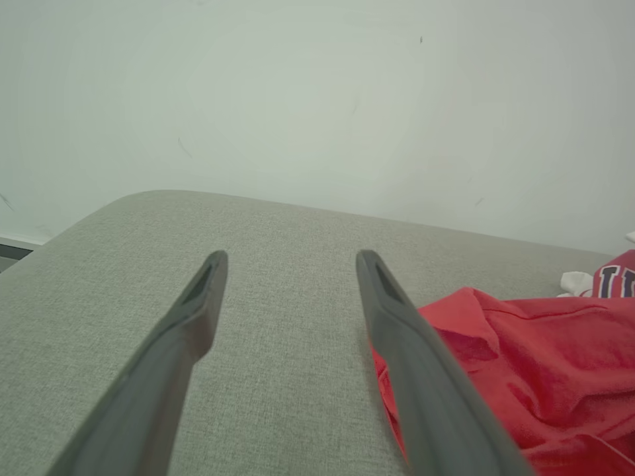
(1) How far is the surface at 321,270 from me, looking through this camera?
A. 19.8 centimetres
B. 31.1 centimetres
C. 12.6 centimetres
D. 8.0 centimetres
Solution: B
(2) depth check: the surface at 293,248 vs the garment at 559,369, which is farther
A. the garment at 559,369
B. the surface at 293,248
Solution: B
(3) Estimate the real-world distance between the surface at 321,270 and the garment at 559,369.
A. 86.3 centimetres
B. 19.1 centimetres
C. 40.6 centimetres
Solution: B
(4) Tell which is farther away: the surface at 135,238 or the surface at 121,127.
A. the surface at 121,127
B. the surface at 135,238
Solution: A
(5) When you look at this picture and think about how far things are from the camera, which would you say is nearer, the surface at 67,368 or the surface at 419,67?
A. the surface at 419,67
B. the surface at 67,368
Solution: B
(6) is the surface at 632,127 further away than 25 centimetres from cam
A. No
B. Yes
Solution: B
